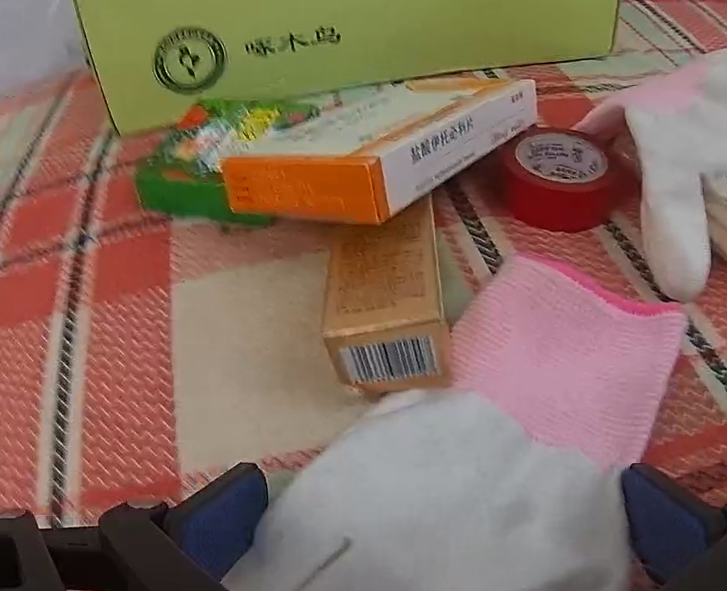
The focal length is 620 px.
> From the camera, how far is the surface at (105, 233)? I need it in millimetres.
244
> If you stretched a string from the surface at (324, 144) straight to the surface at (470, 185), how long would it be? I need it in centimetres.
7.4
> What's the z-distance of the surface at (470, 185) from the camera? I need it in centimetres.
24.2
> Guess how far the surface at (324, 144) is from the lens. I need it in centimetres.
19.2
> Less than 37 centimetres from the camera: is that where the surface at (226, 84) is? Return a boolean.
True
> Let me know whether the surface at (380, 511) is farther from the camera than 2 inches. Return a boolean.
True
